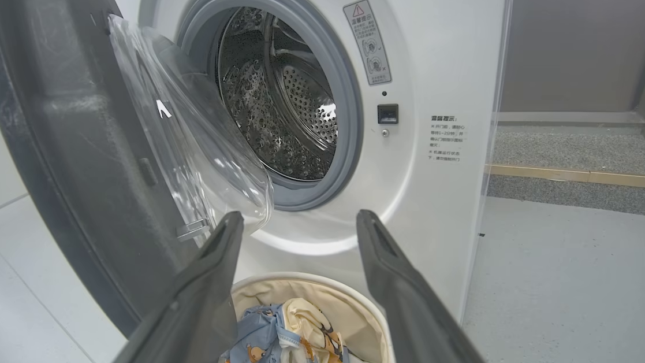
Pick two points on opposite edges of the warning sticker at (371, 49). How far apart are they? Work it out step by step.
True size ≈ 8.3 cm
Endpoints: (355, 3), (383, 82)
Size in the image = sqrt((383 - 355)^2 + (82 - 3)^2) = 84 px
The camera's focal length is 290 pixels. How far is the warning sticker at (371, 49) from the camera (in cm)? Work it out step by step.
Distance = focal length * true size / size in the image = 290 * 8.3 / 84 = 28.7 cm
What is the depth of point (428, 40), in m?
0.247
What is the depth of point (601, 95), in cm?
87.7
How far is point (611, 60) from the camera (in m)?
0.822
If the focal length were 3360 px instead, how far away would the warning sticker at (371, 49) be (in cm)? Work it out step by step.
Distance = focal length * true size / size in the image = 3360 * 8.3 / 84 = 332.0 cm
